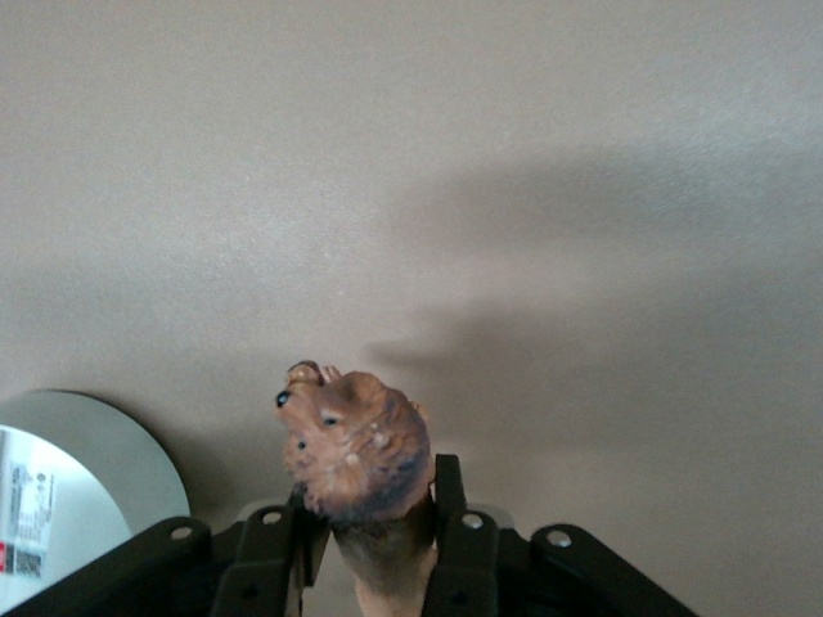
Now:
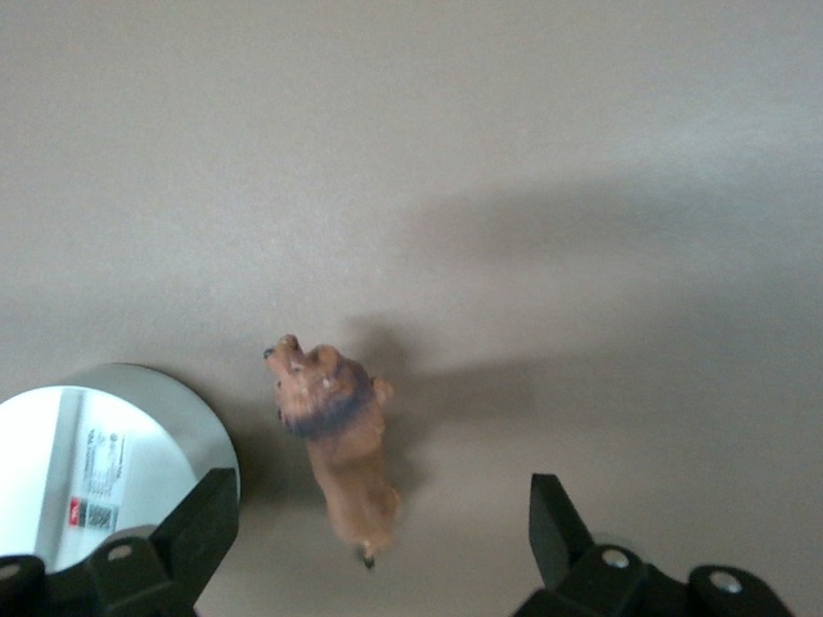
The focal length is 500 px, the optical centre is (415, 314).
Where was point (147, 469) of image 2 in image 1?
[77, 516]
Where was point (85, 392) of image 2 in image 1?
[6, 428]
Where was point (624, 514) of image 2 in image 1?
hidden
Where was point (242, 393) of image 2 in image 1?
[193, 427]
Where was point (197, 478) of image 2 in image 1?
[131, 533]
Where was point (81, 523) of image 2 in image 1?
[9, 570]
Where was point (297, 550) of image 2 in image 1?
hidden
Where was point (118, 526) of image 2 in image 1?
[48, 574]
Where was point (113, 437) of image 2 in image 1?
[41, 477]
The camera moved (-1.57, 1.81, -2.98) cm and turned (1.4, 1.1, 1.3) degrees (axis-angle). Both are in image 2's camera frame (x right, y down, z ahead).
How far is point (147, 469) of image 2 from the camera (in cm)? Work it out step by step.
Match in image 1: (77, 516)
Lens distortion: small
With the camera's turn undone = (77, 516) rotated by (-1.4, -1.1, -1.3) degrees = (64, 541)
Disparity in x = 64 - 147 = -83 px
Pixels from centre = 64 - 415 = -351 px
Depth = (focal length × move right - pixels from centre × move ahead) / disparity = (500 × (-1.57) - (-351) × (-2.98)) / (-83) = (-785 - 1045.98) / (-83) = -1830.98 / (-83) = 22.1 cm
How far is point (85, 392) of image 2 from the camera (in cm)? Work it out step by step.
Match in image 1: (6, 428)
Lens distortion: small
With the camera's turn undone = (6, 428) rotated by (-1.4, -1.1, -1.3) degrees = (-10, 452)
Disparity in x = -10 - 85 = -95 px
Pixels from centre = -10 - 415 = -425 px
Depth = (focal length × move right - pixels from centre × move ahead) / disparity = (500 × (-1.57) - (-425) × (-2.98)) / (-95) = (-785 - 1266.5) / (-95) = -2051.5 / (-95) = 21.6 cm
